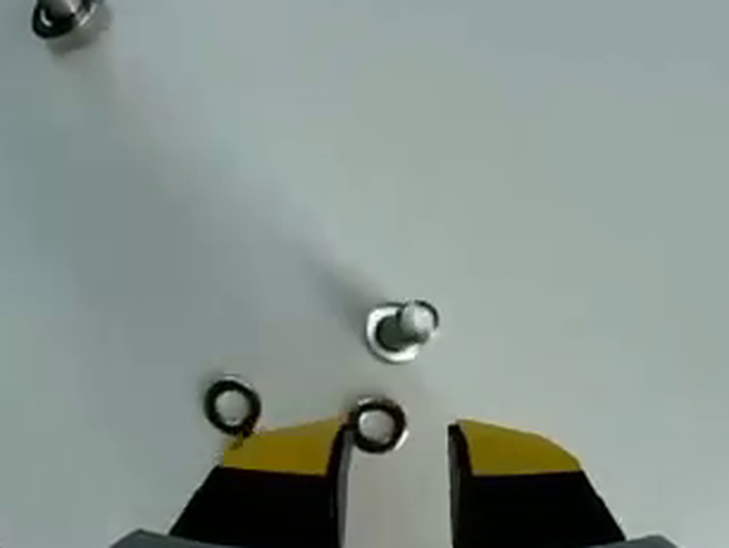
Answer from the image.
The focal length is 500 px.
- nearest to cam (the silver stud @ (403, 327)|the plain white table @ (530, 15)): the silver stud
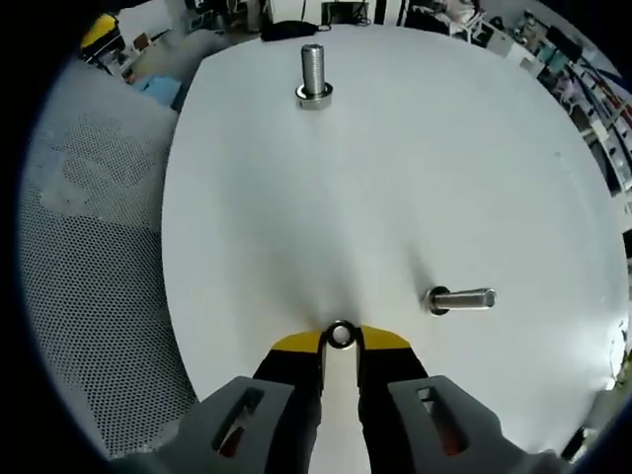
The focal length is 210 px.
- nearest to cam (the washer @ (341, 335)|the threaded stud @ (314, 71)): the washer
